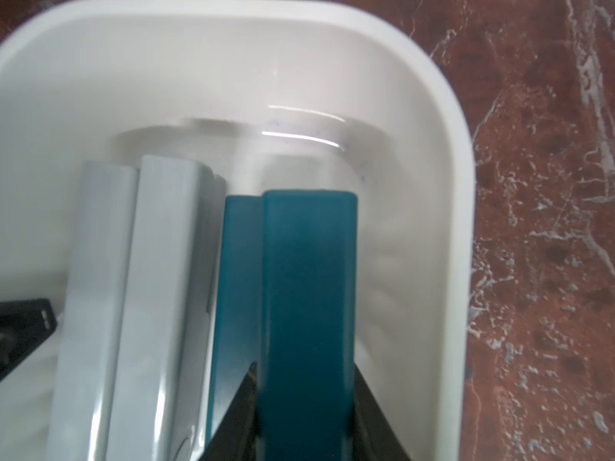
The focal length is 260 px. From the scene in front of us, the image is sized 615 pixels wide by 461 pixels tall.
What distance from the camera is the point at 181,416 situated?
4.56 inches

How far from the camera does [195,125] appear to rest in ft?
0.462

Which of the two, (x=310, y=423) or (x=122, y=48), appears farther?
(x=122, y=48)

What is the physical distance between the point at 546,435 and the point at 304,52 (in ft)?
0.665

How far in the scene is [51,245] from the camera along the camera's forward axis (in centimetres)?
11.1

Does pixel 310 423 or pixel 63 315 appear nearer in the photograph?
pixel 310 423

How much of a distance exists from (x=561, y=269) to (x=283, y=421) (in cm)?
15.8

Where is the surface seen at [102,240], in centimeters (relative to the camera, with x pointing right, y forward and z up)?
(-8.7, 10.7, -0.4)

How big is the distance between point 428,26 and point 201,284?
0.179 metres

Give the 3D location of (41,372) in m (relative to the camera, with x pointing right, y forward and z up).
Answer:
(-0.118, 0.112, -0.059)

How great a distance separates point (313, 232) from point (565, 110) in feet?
0.551

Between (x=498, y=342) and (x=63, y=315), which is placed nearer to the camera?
(x=63, y=315)

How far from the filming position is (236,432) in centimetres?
6.4

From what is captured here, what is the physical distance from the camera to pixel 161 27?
87 mm

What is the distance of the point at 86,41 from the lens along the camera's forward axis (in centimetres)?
9.1

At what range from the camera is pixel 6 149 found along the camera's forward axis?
0.091 m

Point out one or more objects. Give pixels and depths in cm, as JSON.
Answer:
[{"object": "white box", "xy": [217, 35], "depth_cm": 8.8}, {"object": "teal bar", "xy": [307, 278], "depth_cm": 6.9}]

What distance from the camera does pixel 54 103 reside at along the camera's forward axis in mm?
99
